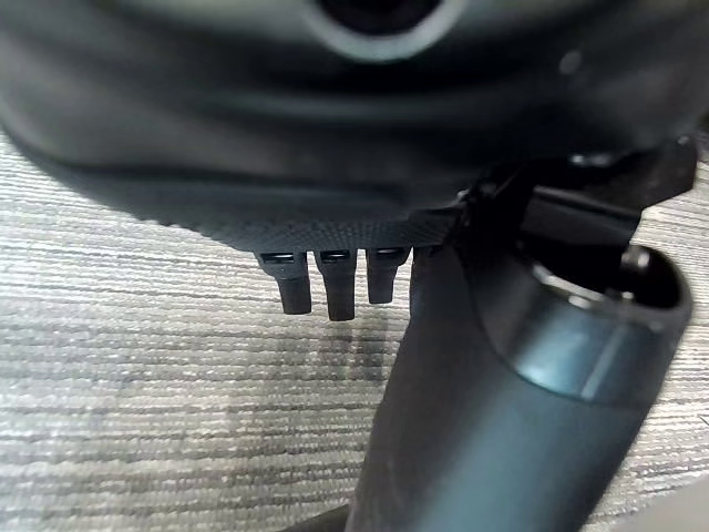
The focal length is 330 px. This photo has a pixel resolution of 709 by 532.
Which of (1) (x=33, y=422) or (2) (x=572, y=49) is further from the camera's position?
(1) (x=33, y=422)

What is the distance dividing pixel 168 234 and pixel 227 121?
174mm

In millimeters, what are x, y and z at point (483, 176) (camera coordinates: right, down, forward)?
(19, -18, 58)

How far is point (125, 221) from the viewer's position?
192 mm

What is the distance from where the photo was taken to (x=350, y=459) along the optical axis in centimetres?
15.3

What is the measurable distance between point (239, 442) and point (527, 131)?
15.8 cm

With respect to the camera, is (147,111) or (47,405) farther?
(47,405)

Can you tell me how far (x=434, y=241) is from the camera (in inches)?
3.31

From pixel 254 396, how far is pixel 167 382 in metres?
0.04

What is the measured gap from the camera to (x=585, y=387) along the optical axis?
0.05 m

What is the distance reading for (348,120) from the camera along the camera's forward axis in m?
0.05

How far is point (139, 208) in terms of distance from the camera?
6.0cm

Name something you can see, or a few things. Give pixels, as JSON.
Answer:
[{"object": "carpet floor", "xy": [134, 388]}]

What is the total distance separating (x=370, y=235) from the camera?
0.273 feet

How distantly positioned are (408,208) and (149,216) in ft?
0.16

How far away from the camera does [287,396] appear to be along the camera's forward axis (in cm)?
16.3

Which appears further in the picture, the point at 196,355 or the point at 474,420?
the point at 196,355

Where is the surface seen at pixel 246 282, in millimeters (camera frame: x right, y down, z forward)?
(-70, 1, 191)
